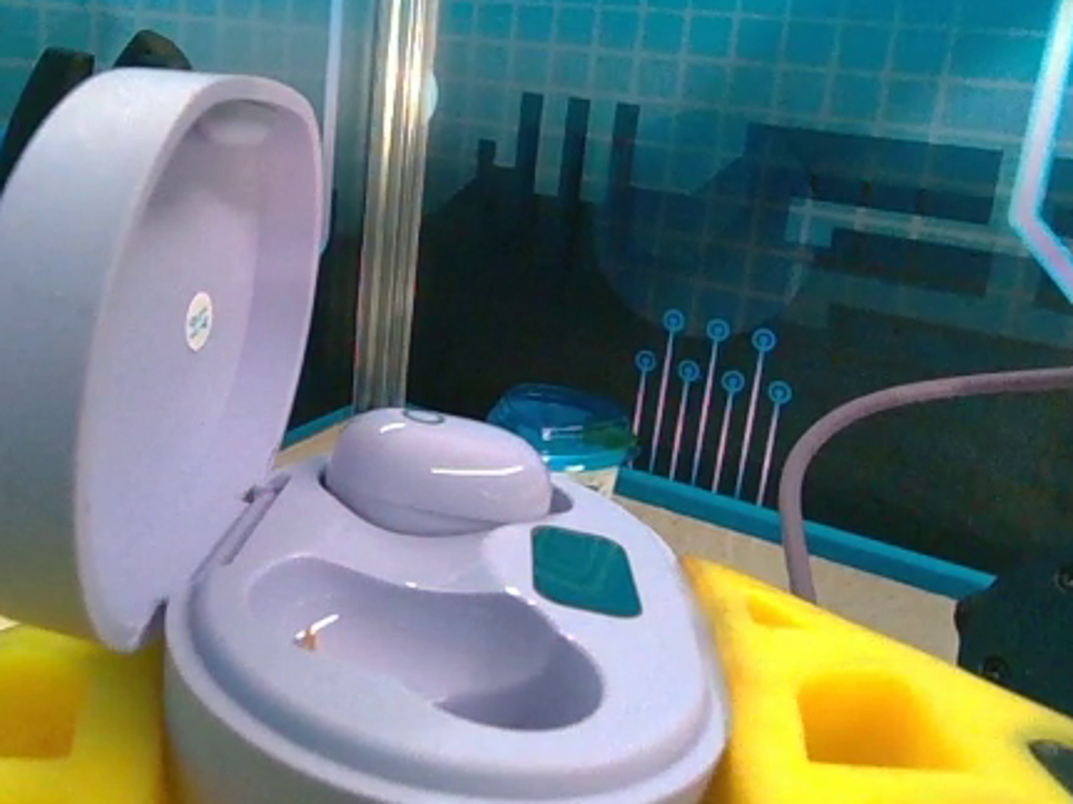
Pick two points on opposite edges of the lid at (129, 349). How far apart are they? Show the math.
Physical span ~ 3.6 cm
Opposite edges: (65, 631), (193, 76)
Apparent span = sqrt((193 - 65)**2 + (631 - 76)**2) = 570 px
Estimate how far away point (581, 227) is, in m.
0.829
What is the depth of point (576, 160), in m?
0.823
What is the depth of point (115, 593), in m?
0.063
